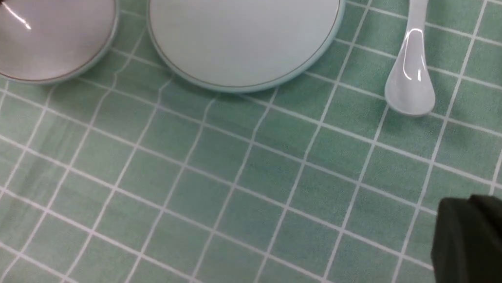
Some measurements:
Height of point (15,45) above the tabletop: 0.020 metres
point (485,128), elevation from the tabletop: 0.000 metres
